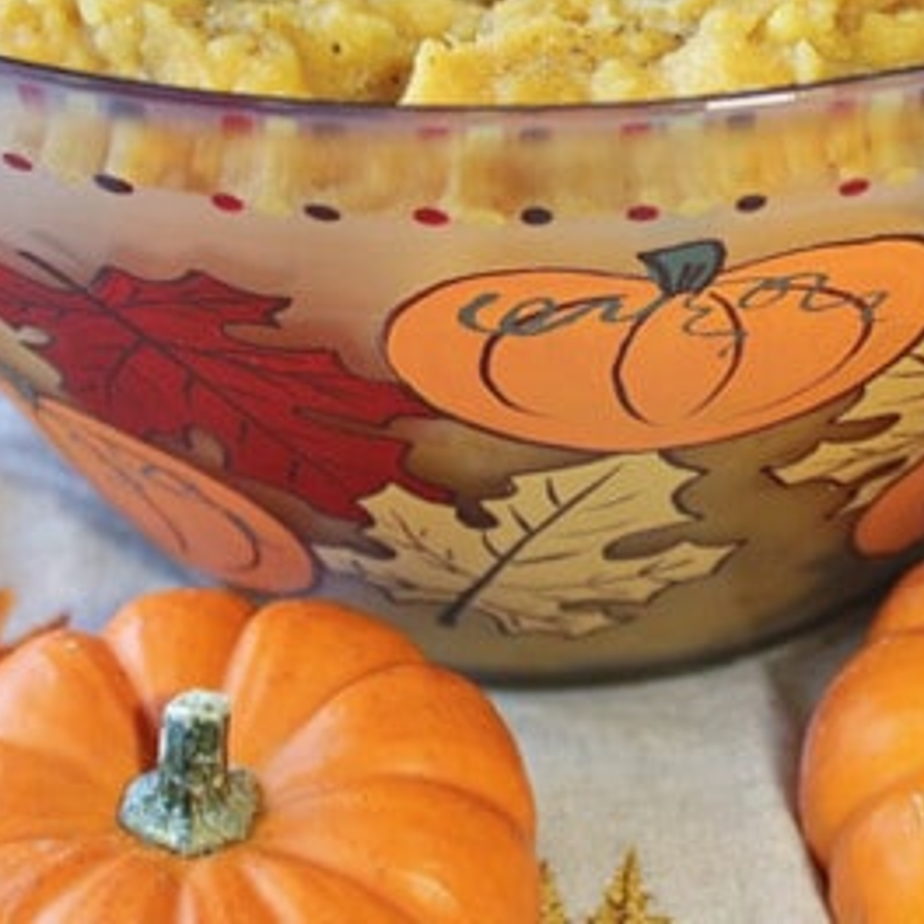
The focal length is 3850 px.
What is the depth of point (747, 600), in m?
0.583
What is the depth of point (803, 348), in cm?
51.6
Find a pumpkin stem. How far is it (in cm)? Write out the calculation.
Location: (194, 782)
Edge pixels: (183, 855), (204, 691)
Size in pixels = sqrt((204 - 183)**2 + (855 - 691)**2) = 165 px
True size ~ 2.2 cm
Depth = focal length * true size / size in pixels = 3850 * 2.2 / 165 = 51.3 cm
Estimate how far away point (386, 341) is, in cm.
51.2
